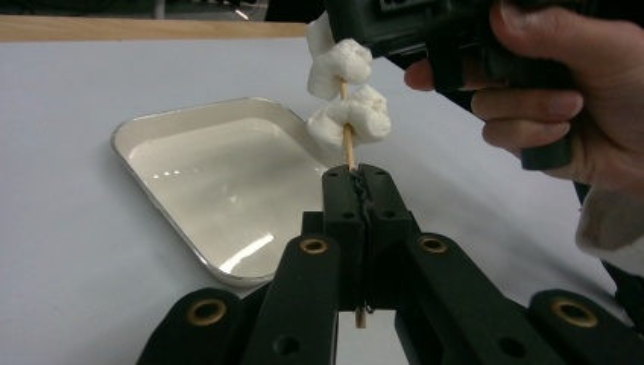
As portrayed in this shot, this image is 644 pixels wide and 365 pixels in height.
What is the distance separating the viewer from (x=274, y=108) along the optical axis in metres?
0.302

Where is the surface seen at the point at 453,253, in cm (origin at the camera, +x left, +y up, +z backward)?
(-2.8, -1.5, -7.0)

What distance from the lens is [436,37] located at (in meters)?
0.172

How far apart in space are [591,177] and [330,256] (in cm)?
19.2

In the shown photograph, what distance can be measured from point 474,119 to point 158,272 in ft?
1.632

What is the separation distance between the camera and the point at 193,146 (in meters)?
0.249

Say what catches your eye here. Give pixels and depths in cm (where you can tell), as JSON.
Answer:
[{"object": "tray", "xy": [220, 183], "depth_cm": 23.2}, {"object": "thin wooden skewer", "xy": [347, 148]}]

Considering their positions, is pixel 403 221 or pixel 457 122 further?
pixel 457 122

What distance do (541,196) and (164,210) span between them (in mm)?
415

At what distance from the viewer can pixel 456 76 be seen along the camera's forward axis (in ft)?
0.617

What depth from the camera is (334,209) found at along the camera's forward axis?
85 millimetres

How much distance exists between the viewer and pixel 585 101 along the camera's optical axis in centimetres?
17.0

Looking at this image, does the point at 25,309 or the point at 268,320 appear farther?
the point at 25,309

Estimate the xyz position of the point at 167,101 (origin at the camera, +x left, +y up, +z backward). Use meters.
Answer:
(0.131, 0.070, -0.282)

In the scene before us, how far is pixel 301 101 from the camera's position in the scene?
0.363m

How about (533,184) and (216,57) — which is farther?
(533,184)

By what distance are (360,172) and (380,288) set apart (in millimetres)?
42

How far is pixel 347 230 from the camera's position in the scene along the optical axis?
0.079 m
